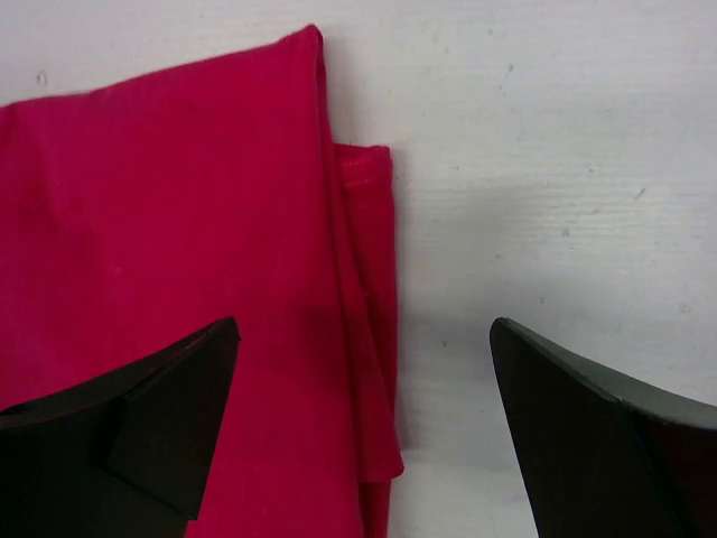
How far is the surface at x=294, y=17 to the surface at x=541, y=288 in m? A rough figure will do. Format: JSON
Answer: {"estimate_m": 0.16}
What is the Euclidean distance between the surface at x=669, y=250 and the surface at x=542, y=214 in m? A rough figure will do. Format: JSON
Answer: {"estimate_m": 0.05}
Quick check: how far is the surface at x=363, y=175 from the surface at x=292, y=300 in m? A rough figure will do. Format: JSON
Answer: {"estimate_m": 0.06}
